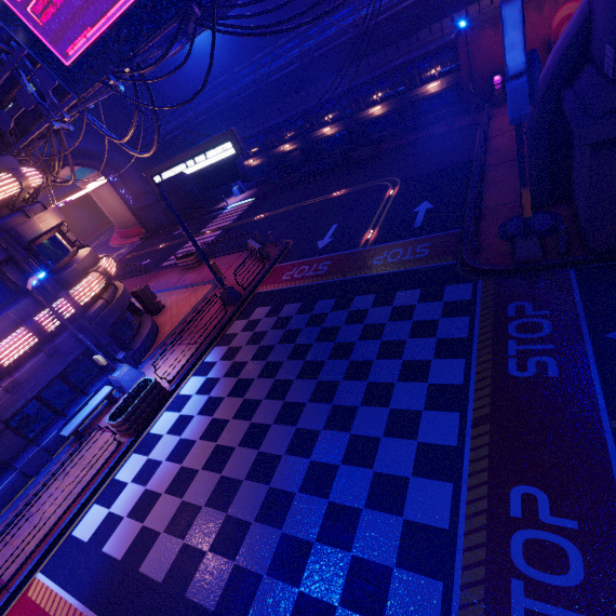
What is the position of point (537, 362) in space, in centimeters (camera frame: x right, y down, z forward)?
(586, 140, 864)

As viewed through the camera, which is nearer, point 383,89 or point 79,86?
point 79,86

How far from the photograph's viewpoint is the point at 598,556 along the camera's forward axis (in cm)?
543

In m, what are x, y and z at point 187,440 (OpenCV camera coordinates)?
(-4.16, 4.60, 11.89)

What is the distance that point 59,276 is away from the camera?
15.3 metres

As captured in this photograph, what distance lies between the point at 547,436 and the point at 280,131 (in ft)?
121

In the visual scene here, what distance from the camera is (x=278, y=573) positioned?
23.9ft

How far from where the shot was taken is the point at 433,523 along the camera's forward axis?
6.79 m

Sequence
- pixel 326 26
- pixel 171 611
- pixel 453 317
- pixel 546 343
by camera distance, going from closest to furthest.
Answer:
1. pixel 171 611
2. pixel 546 343
3. pixel 453 317
4. pixel 326 26

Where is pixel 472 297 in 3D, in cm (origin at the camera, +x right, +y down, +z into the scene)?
(555, -33, 1154)

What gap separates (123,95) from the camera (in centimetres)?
1469

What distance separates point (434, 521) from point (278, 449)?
183 inches

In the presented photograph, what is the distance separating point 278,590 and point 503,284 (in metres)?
10.7

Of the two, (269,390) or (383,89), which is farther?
(383,89)

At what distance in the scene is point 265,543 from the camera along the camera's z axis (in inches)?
312

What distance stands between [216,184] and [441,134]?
21381 mm

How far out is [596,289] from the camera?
969 centimetres

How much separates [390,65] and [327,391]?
2639 centimetres

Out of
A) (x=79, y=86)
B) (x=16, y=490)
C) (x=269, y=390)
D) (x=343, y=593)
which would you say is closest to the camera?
(x=343, y=593)

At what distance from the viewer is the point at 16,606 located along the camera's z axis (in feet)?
30.9

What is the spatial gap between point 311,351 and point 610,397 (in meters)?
8.50

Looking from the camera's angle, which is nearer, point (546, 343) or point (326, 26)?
point (546, 343)

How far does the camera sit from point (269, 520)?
8315mm
